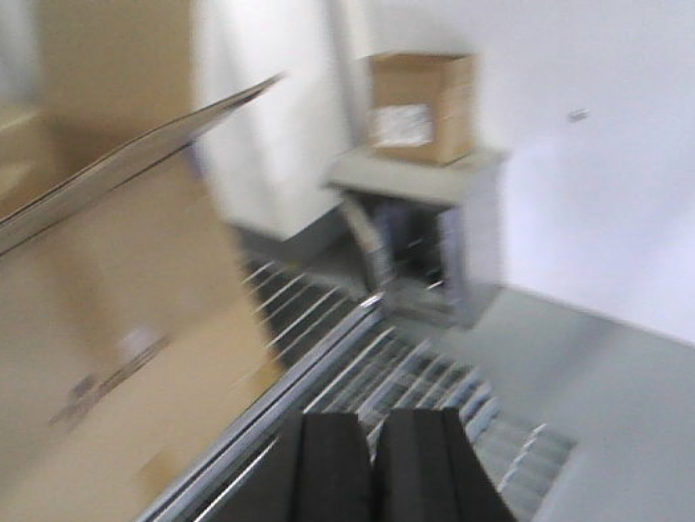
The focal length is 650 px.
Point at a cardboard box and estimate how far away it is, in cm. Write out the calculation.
Location: (421, 116)
Edges: (421, 55), (421, 161)
Size in the image = 161 − 55 = 106 px
Actual size ≈ 21.6 cm
Distance = focal length × actual size / size in the image = 650 × 21.6 / 106 = 132.5 cm
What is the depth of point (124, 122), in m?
1.02
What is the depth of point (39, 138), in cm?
112.0
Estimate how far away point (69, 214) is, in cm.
73.9
